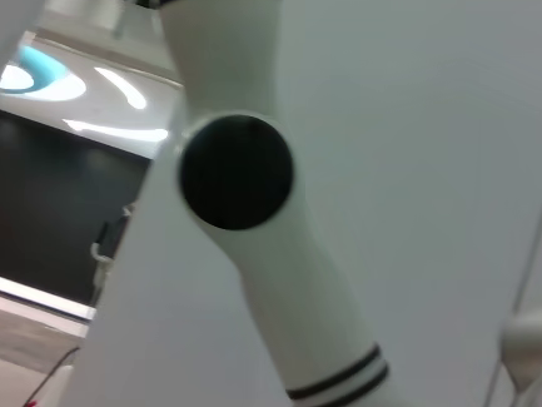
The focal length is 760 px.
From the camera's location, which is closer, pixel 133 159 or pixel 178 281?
pixel 178 281

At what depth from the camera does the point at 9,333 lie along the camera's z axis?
402.4 cm

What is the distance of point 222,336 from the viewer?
0.711m

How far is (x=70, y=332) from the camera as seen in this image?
168.09 inches

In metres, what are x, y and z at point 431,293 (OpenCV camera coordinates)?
(0.147, 0.083, 0.693)

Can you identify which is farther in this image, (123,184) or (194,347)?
(123,184)

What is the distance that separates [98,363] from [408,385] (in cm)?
28.6

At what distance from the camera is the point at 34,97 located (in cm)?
403.3

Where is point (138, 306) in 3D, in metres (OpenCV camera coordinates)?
(-0.123, 0.096, 0.721)

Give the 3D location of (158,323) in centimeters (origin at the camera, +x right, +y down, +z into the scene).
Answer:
(-10.4, 11.2, 71.7)

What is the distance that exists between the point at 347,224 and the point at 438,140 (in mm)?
117

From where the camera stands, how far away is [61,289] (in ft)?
13.920

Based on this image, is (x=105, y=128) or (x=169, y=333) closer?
(x=169, y=333)

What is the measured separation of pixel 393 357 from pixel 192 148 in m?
0.398

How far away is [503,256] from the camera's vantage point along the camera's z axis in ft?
2.264

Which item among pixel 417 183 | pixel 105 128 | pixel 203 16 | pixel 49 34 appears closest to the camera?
pixel 203 16

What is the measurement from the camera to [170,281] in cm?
72.1

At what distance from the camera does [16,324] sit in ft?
13.761

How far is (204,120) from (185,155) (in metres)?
0.024

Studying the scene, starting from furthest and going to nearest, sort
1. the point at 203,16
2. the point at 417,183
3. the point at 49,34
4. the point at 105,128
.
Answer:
the point at 105,128 → the point at 49,34 → the point at 417,183 → the point at 203,16

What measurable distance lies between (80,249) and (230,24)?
4.002 metres

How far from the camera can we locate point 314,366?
0.377 m

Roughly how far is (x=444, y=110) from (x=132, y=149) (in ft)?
11.016
